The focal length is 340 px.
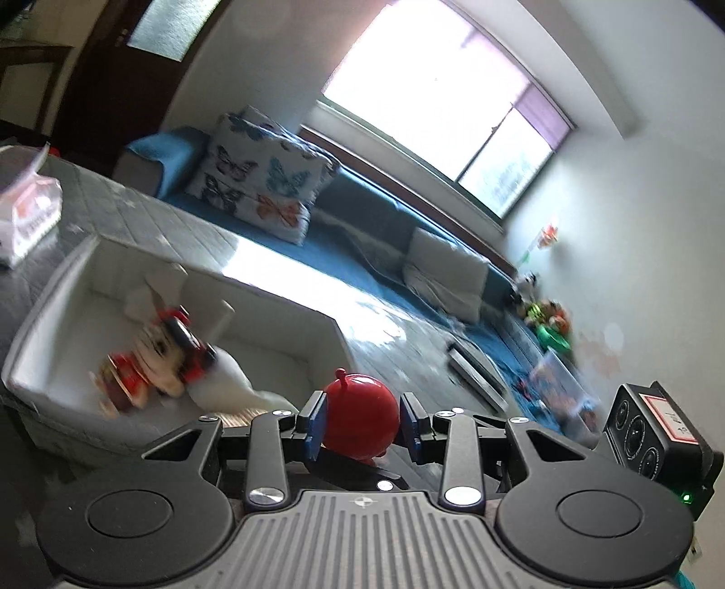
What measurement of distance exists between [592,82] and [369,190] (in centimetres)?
197.3

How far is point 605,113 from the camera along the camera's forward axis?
1.857 meters

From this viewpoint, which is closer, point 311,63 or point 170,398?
point 170,398

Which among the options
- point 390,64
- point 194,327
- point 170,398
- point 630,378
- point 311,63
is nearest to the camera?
point 170,398

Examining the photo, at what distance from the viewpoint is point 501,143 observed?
2577mm

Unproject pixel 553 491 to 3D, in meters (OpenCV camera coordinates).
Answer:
(0.040, 0.036, 0.057)

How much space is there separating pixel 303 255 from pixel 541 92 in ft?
8.832

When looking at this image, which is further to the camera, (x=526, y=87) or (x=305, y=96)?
(x=526, y=87)

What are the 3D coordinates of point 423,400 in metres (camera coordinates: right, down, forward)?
(0.088, 0.122, 0.497)

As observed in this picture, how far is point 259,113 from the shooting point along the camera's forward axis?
1416 mm

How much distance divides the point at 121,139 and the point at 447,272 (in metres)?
2.263

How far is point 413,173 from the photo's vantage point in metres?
2.457

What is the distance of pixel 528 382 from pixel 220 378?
1983 mm

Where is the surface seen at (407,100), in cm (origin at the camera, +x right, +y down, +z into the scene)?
(33.4, -174.1, 226.4)

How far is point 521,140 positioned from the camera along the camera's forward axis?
8.415ft

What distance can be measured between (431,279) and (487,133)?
1.607 m

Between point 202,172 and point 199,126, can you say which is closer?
point 202,172

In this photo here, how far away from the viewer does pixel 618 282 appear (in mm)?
1839

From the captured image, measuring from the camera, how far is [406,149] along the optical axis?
2455mm

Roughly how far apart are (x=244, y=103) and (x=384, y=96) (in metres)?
1.216

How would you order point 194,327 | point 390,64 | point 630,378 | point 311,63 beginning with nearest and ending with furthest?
1. point 194,327
2. point 311,63
3. point 630,378
4. point 390,64

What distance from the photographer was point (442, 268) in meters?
2.030

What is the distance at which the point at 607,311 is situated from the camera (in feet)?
6.114
